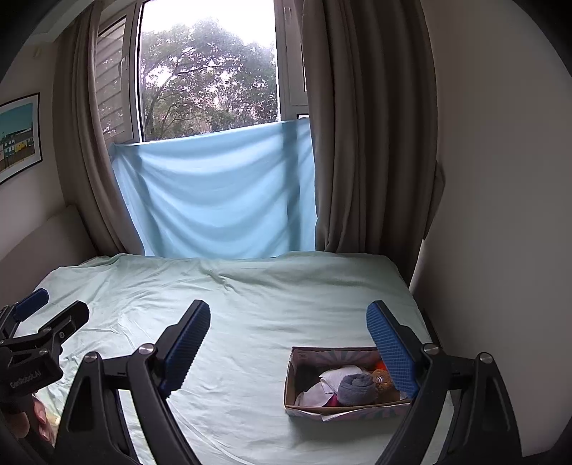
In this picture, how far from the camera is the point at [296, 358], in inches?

20.2

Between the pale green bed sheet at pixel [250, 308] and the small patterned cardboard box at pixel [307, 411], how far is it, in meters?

0.453

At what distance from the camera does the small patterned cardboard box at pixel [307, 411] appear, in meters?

0.370

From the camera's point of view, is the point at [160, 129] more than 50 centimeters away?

yes

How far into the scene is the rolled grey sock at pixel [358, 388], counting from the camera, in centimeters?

38.0

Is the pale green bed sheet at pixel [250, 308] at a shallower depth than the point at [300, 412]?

no

